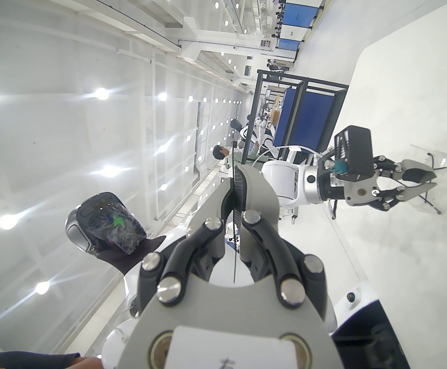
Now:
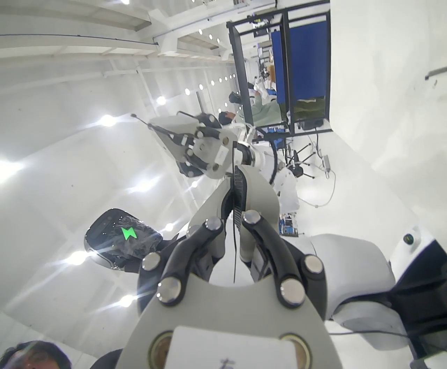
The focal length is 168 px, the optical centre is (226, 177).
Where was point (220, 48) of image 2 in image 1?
[234, 74]
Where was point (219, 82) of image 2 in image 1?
[223, 102]
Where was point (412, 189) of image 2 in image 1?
[371, 254]
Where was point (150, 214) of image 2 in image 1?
hidden
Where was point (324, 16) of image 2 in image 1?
[333, 94]
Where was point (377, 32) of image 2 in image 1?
[376, 136]
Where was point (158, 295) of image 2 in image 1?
on the gripper
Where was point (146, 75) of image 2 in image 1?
[158, 68]
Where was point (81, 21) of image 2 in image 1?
out of view
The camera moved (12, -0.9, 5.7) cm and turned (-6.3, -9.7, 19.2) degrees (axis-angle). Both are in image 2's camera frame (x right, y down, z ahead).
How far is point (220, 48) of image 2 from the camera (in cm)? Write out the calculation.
Same point in image 1: (234, 74)
Lens distortion: small
With the camera's turn undone = (234, 74) rotated by (6.3, 9.7, -19.2) degrees = (223, 45)
Shift in x = 223 - 220 = 3 px, too small to triangulate
Depth by eye: about 668.5 cm
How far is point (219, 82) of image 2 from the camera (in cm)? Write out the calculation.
Same point in image 1: (223, 102)
Lens distortion: small
With the camera's turn undone = (223, 102) rotated by (6.3, 9.7, -19.2) degrees = (223, 80)
Shift in x = 223 - 219 = 4 px, too small to triangulate
Depth by eye: about 693.1 cm
